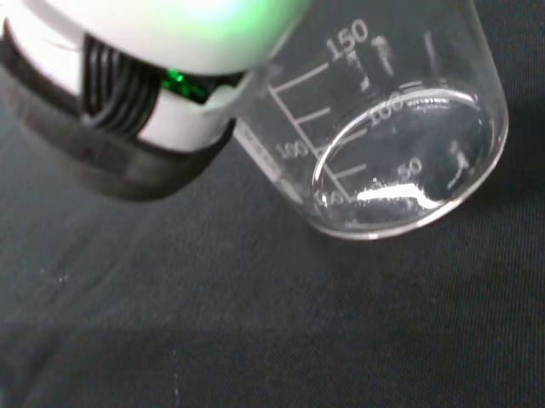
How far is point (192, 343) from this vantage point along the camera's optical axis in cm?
15.1

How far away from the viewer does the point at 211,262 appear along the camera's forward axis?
0.171 metres

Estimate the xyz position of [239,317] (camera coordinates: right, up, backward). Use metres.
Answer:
(-0.010, -0.032, -0.147)

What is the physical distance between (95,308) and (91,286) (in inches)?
0.56

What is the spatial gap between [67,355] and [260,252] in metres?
0.078

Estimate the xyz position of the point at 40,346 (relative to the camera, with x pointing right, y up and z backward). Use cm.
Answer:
(-8.6, -5.2, -19.2)

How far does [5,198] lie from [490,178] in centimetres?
28.9

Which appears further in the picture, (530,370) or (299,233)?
(299,233)

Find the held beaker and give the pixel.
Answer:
(400, 144)

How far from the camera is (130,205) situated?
0.748ft

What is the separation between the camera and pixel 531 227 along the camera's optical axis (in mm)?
117

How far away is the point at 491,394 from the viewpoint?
9.9cm

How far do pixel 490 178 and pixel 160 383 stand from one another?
0.343ft

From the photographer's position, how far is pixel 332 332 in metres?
0.127

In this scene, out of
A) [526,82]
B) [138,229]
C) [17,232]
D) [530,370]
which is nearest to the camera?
[530,370]

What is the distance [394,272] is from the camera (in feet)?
0.423

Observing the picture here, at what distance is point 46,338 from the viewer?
19.4cm

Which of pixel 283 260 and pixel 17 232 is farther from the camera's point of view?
pixel 17 232
